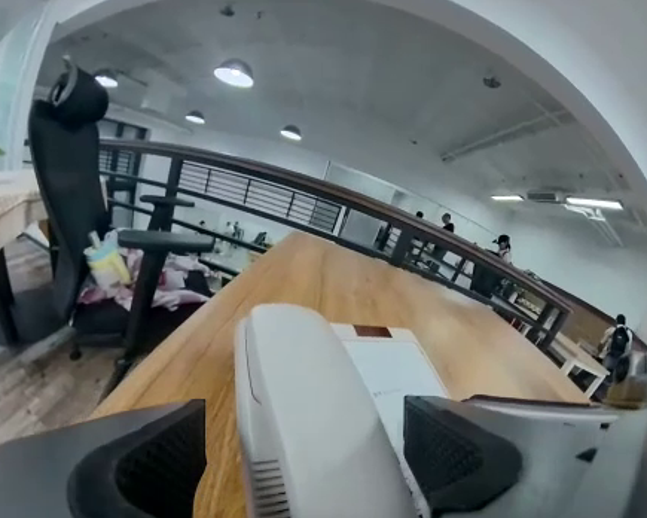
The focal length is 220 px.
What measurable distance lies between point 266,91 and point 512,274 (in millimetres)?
6436

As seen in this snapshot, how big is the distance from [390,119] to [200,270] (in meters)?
5.932

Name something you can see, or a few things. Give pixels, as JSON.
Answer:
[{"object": "handset", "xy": [316, 462]}]

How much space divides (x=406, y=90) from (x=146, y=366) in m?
5.161

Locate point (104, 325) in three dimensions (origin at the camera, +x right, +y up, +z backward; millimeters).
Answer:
(-618, -168, -453)

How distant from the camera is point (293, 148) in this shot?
6205 millimetres

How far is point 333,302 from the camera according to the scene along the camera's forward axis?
1.238 ft

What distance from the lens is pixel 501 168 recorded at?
4.625 m

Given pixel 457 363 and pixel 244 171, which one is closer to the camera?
pixel 457 363

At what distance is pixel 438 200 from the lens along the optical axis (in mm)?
6224

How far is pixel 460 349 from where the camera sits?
1.240 feet

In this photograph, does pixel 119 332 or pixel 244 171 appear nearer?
pixel 119 332

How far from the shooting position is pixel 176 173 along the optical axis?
1.064 meters

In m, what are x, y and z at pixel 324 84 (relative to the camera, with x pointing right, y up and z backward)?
(0.078, 3.843, -4.379)

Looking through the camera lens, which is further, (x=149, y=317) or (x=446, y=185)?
(x=446, y=185)

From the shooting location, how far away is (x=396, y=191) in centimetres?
658.5

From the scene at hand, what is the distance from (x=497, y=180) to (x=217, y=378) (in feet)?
24.376

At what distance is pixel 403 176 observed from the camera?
613.9 cm
